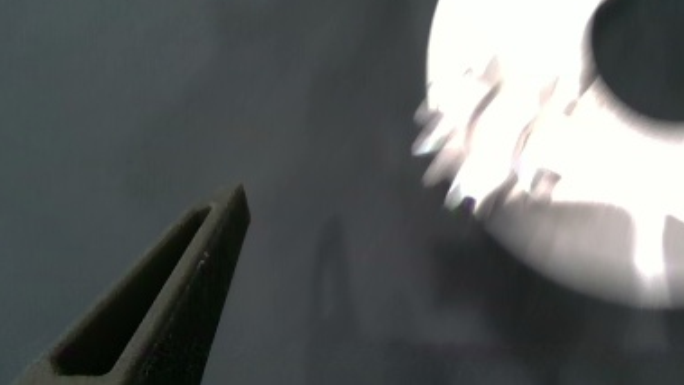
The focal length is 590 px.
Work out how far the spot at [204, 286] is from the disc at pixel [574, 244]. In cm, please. 11.4 cm
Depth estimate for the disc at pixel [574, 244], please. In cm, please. 16.9 cm
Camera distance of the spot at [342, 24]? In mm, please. 196 mm
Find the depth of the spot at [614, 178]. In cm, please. 16.7 cm
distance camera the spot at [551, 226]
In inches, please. 6.8 in
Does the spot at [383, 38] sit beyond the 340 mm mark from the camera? Nope
